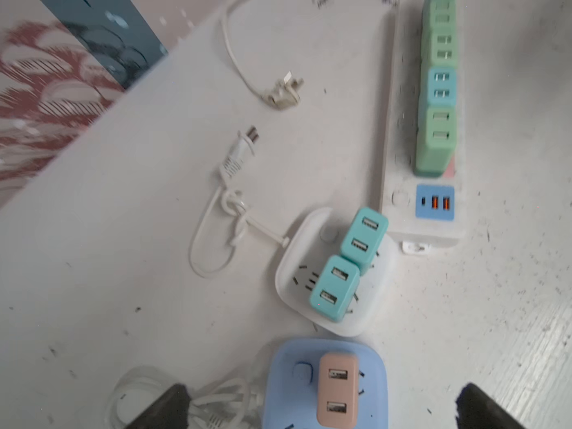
### Estimate depth: the blue socket block at (337, 281). In inches, please.
It's about 7.9 inches away.

### Need the blue socket block at (337, 281)'s length. In inches, please.
That's around 1.6 inches.

### What's the minimum gripper opening that fits around the blue socket block at (337, 281)? In inches, please.
Roughly 1.1 inches.

### How far does the power strip at (417, 230) lie from the point of view of this shot? In inches, please.
It's about 9.8 inches away.

